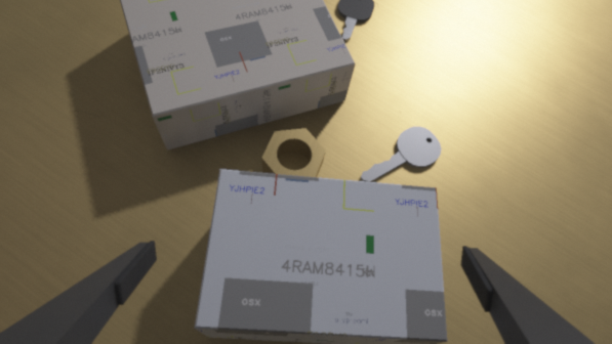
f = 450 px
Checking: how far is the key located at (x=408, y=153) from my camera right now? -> 28.2 cm
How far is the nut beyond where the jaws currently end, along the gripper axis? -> 12.0 cm
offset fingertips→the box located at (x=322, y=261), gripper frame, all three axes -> 0.4 cm to the right, then 2.5 cm down, then 3.7 cm forward
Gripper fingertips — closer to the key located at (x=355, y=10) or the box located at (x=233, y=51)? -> the box
